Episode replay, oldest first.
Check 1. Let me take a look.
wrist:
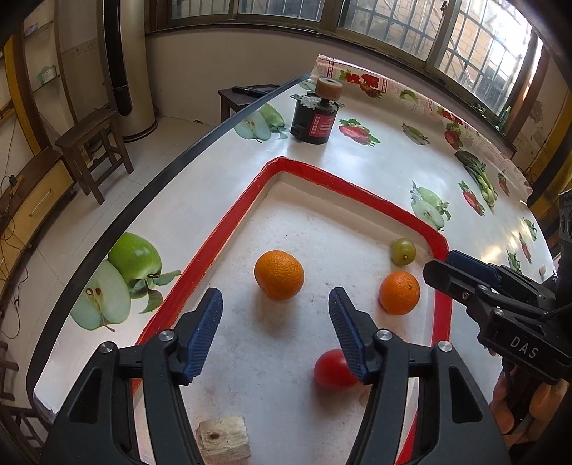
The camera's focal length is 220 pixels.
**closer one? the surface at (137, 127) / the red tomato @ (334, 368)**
The red tomato @ (334, 368)

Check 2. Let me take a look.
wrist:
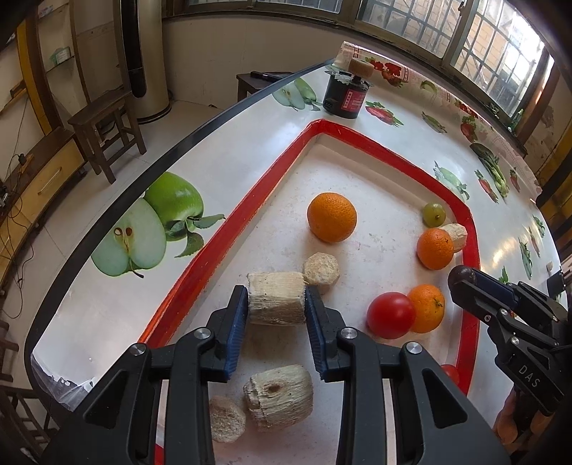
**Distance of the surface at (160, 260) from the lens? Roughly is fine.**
133 millimeters

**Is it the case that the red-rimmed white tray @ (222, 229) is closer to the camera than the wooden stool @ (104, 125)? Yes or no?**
Yes

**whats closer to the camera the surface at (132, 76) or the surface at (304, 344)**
The surface at (304, 344)

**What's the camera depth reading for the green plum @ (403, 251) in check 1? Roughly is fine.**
175 millimeters

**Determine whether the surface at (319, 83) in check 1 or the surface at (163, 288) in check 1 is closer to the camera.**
The surface at (163, 288) in check 1

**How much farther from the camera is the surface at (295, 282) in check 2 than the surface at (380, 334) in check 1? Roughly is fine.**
42 millimeters

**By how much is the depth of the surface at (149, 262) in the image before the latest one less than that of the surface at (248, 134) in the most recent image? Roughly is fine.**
44 millimeters

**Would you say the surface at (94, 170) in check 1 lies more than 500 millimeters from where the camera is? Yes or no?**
Yes

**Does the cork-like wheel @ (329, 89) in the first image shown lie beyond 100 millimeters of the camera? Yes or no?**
Yes

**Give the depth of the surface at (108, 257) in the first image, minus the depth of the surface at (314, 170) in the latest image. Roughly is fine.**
-64 millimeters

